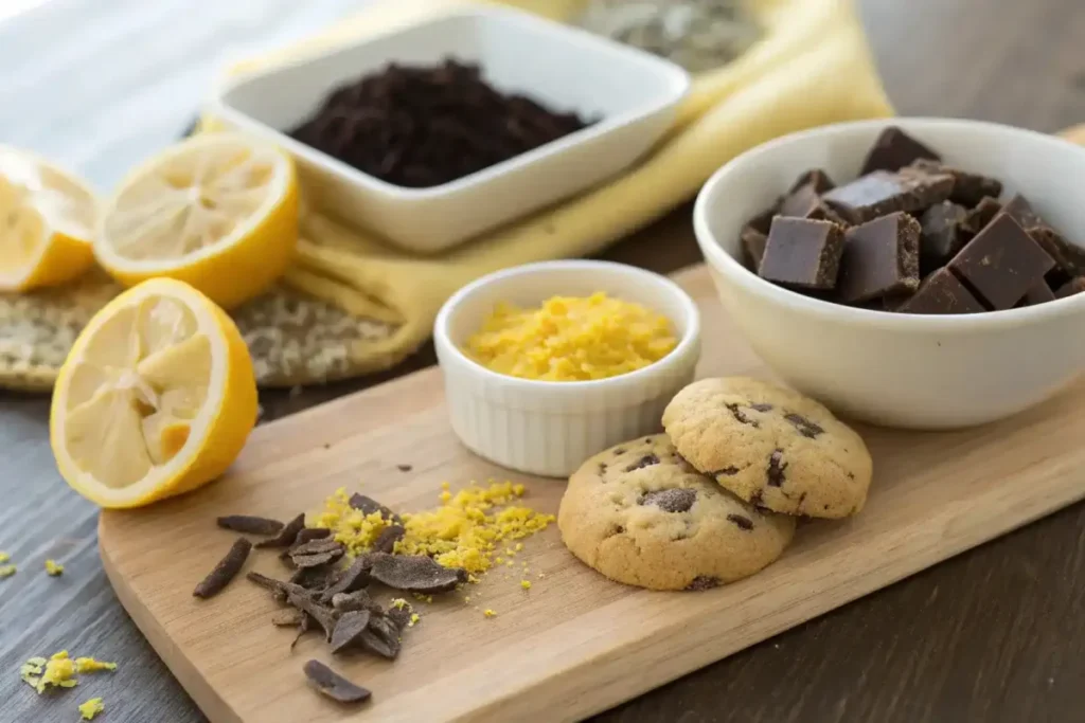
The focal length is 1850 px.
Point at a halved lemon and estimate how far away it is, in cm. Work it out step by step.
Location: (153, 398)
Edges: (92, 500), (208, 299)
Size in the image = √((208 - 92)² + (500 - 299)²) = 232 px
Real size ≈ 6.5 cm
Distance = focal length × real size / size in the image = 1850 × 6.5 / 232 = 51.8 cm
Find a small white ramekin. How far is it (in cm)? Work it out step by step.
Location: (559, 407)
Edges: (449, 402), (698, 330)
Size in the image = √((698 - 449)² + (402 - 330)²) = 259 px
Real size ≈ 7.4 cm
Distance = focal length × real size / size in the image = 1850 × 7.4 / 259 = 52.9 cm
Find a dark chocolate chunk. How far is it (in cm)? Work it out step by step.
Location: (888, 194)
Edges: (826, 202), (952, 185)
Size in the image = √((952 - 826)² + (202 - 185)²) = 127 px
Real size ≈ 3.7 cm
Distance = focal length × real size / size in the image = 1850 × 3.7 / 127 = 53.9 cm
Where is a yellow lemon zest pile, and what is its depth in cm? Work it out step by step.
Location: (443, 527)
Edges: (310, 525), (553, 521)
Size in the image = √((553 - 310)² + (525 - 521)²) = 243 px
Real size ≈ 6.6 cm
Distance = focal length × real size / size in the image = 1850 × 6.6 / 243 = 50.2 cm
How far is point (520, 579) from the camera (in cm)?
48.2
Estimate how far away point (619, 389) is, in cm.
51.4
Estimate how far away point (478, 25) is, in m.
0.750
